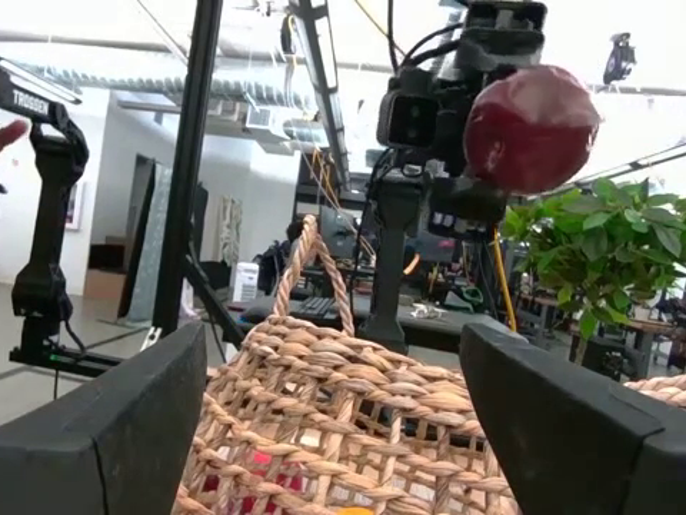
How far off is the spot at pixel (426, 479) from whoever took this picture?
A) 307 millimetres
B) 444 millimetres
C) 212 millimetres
C)
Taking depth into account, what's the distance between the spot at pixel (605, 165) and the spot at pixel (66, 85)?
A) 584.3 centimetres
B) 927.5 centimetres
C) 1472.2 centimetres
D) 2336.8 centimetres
A)
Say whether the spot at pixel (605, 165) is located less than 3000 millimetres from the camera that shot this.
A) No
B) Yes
A)
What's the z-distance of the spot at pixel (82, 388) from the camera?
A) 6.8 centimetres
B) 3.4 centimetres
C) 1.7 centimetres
A)
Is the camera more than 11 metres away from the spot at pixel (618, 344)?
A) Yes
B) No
B)
